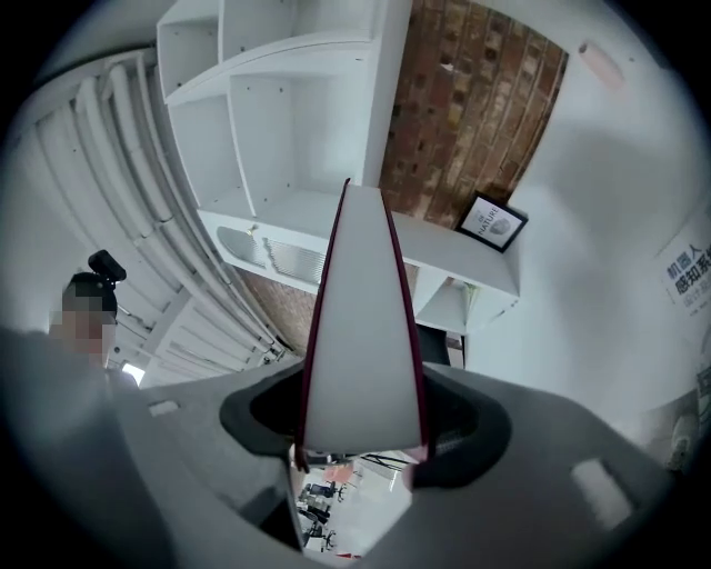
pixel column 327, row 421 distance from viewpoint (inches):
3
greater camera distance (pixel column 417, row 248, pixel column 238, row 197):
pixel column 238, row 197
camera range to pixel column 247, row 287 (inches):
69
